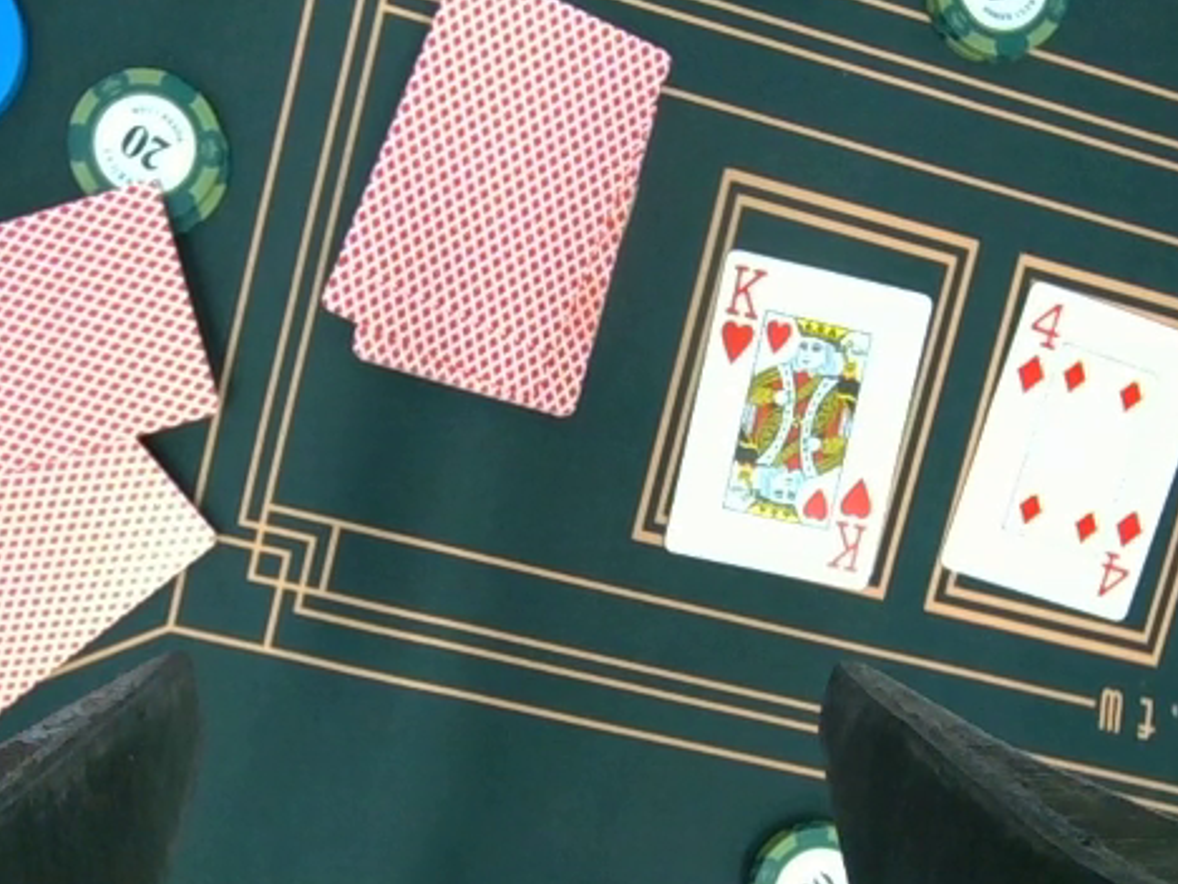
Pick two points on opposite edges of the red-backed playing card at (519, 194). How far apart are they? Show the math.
Physical span ≈ 6.8 cm
Edge pixels: (383, 149), (622, 228)
Span in pixels = √((622 − 383)² + (228 − 149)²) = 252 px
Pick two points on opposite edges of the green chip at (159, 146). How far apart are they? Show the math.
Physical span ≈ 4.3 cm
Edge pixels: (73, 110), (227, 174)
Span in pixels = √((227 − 73)² + (174 − 110)²) = 167 px
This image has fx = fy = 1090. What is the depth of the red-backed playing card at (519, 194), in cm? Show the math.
Distance from the camera = focal length × physical span / span in pixels = 1090 × 6.8 / 252 = 29.4 cm
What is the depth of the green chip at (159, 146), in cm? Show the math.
Distance from the camera = focal length × physical span / span in pixels = 1090 × 4.3 / 167 = 28.1 cm
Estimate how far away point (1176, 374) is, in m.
0.324
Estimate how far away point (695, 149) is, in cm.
30.6
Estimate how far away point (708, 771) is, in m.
0.324
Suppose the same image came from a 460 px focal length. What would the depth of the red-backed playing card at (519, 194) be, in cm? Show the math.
Distance from the camera = focal length × physical span / span in pixels = 460 × 6.8 / 252 = 12.4 cm
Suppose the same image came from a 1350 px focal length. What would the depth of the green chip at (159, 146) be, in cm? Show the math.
Distance from the camera = focal length × physical span / span in pixels = 1350 × 4.3 / 167 = 34.8 cm
